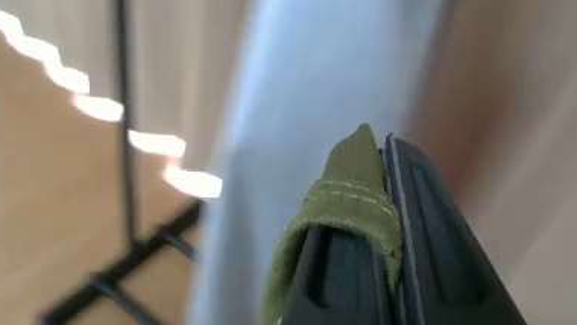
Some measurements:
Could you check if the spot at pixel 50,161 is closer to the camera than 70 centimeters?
No
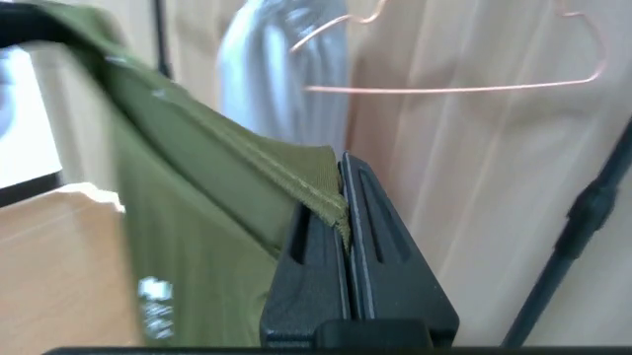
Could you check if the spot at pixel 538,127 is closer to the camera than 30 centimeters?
No
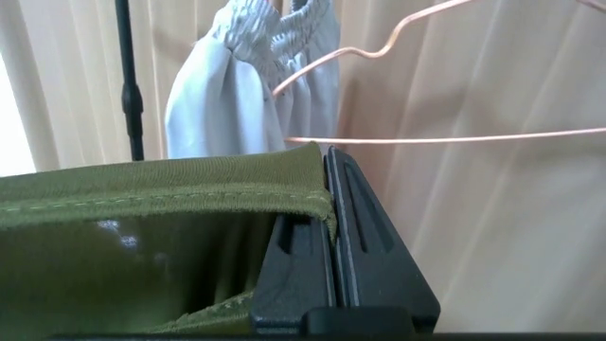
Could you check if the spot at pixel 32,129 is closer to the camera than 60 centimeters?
No
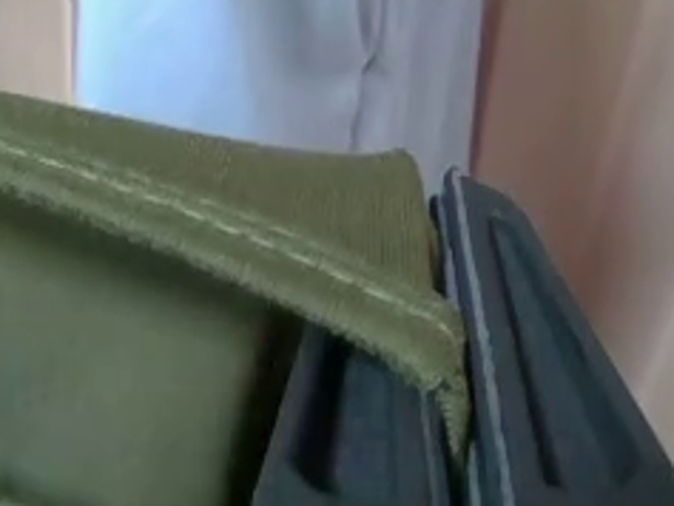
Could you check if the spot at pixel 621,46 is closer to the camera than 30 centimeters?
No
